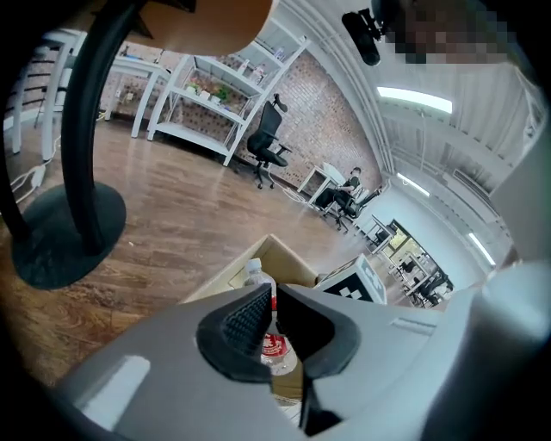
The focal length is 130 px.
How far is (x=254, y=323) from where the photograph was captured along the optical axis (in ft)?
0.245

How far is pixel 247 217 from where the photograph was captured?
2.993 feet

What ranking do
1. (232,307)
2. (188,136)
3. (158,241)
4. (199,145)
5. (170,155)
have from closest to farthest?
(232,307)
(158,241)
(170,155)
(188,136)
(199,145)

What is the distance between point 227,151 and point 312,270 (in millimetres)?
1609

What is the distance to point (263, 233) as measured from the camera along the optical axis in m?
0.864

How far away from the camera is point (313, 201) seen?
286.6cm

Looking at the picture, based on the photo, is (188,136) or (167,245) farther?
(188,136)

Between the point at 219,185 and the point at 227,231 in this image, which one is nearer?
the point at 227,231

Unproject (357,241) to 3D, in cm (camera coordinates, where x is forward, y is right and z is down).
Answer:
(275.5, 202.4, 56.2)

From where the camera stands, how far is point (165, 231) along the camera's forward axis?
1.483 ft

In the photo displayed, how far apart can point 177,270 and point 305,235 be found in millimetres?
1094

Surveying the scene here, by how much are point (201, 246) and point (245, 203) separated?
0.609 meters

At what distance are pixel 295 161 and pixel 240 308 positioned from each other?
2.795 metres

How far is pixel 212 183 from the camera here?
1.003 metres

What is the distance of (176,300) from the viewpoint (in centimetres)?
30.2

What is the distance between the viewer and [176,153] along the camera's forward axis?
1036 millimetres

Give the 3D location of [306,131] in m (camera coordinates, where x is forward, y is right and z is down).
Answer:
(2.165, 0.646, -1.665)
